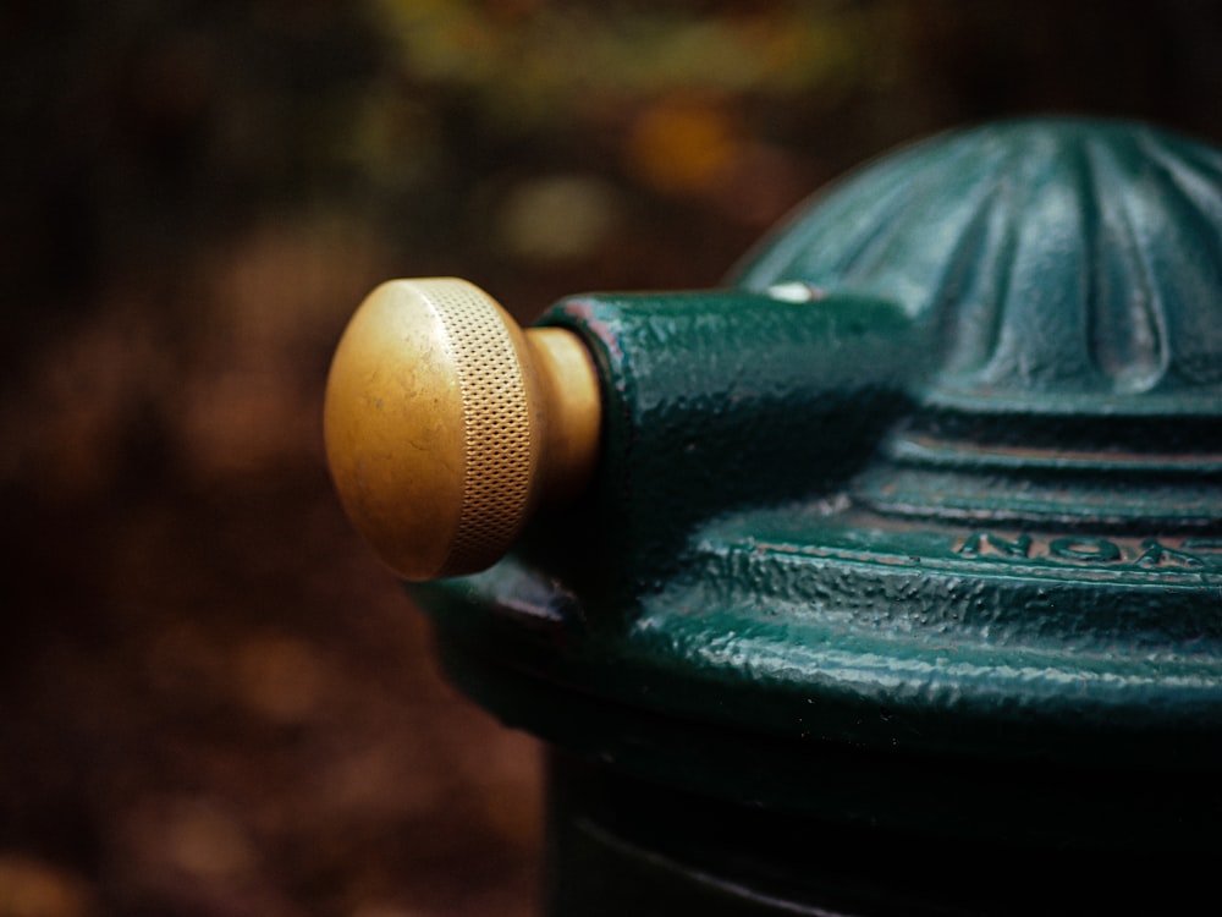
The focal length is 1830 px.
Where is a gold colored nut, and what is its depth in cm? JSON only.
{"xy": [453, 424], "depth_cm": 27.1}
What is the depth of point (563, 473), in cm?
28.7
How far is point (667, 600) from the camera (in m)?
0.29
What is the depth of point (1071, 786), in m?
0.26
